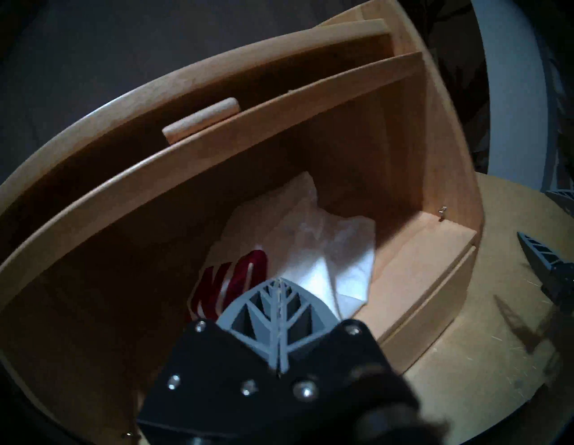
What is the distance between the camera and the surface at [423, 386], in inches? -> 9.0 in
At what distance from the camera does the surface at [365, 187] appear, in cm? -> 31.1 cm
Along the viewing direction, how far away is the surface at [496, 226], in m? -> 0.371 m
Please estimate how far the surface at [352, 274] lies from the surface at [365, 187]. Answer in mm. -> 157 mm
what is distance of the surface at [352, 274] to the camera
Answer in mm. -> 201 mm
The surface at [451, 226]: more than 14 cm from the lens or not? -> Yes
